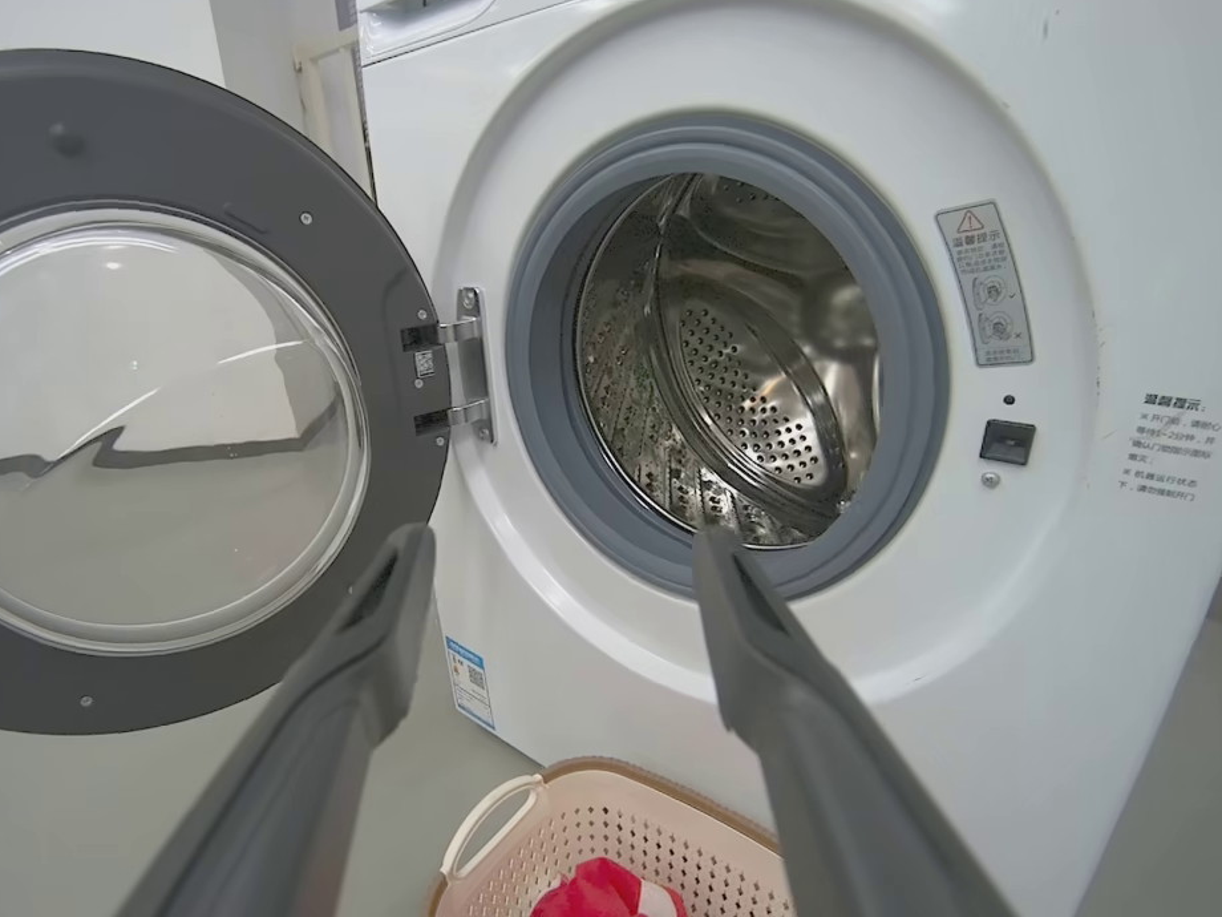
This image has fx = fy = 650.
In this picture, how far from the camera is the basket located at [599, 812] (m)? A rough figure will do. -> The camera is separated from the basket located at [599, 812] by 0.58 metres.
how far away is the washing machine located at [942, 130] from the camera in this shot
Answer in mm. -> From the lens, the washing machine located at [942, 130] is about 307 millimetres away.
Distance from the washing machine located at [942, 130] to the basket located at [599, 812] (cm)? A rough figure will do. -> The direct distance between the basket located at [599, 812] and the washing machine located at [942, 130] works out to 55 centimetres.
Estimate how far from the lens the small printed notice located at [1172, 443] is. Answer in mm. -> The distance from the camera to the small printed notice located at [1172, 443] is 277 millimetres.
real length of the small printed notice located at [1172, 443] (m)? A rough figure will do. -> The longest side of the small printed notice located at [1172, 443] is approximately 0.05 metres.
